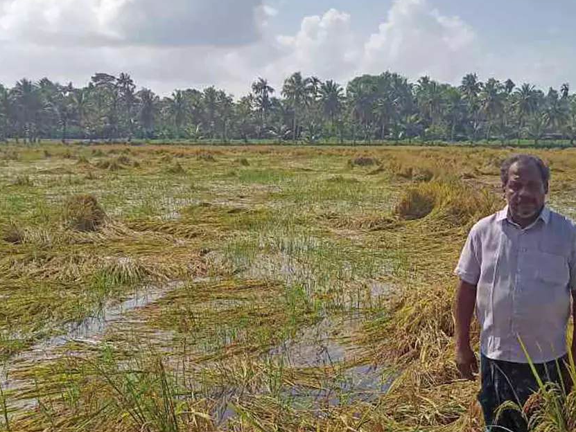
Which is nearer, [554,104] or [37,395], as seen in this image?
[37,395]

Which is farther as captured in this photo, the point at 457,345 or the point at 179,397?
the point at 179,397

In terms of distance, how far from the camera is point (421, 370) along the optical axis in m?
3.91

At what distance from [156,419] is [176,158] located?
30284 mm

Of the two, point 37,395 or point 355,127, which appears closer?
point 37,395

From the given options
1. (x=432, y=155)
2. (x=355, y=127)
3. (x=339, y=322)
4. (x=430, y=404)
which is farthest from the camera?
(x=355, y=127)

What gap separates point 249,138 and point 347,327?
250 ft

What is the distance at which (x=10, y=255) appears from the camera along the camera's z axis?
7.99 meters

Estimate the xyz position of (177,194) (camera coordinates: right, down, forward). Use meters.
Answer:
(-2.83, -0.53, 15.75)

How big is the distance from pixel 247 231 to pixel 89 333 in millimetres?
5004

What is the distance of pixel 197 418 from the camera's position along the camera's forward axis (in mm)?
2956

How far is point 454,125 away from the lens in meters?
78.2

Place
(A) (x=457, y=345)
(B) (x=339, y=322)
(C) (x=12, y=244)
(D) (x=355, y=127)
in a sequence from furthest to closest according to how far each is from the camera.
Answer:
1. (D) (x=355, y=127)
2. (C) (x=12, y=244)
3. (B) (x=339, y=322)
4. (A) (x=457, y=345)

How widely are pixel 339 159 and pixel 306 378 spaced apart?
98.6ft

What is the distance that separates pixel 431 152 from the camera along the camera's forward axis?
36852 millimetres

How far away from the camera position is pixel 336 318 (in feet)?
18.3

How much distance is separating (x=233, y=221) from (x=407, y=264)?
4.23 m

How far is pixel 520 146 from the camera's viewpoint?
61454 millimetres

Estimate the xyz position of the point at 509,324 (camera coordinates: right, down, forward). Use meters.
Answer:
(0.87, 0.43, 2.35)

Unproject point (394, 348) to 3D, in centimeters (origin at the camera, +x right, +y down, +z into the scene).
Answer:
(82, 102, 460)

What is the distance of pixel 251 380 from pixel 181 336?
1.25m

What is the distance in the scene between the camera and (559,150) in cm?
4886

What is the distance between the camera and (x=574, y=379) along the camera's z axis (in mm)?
2051
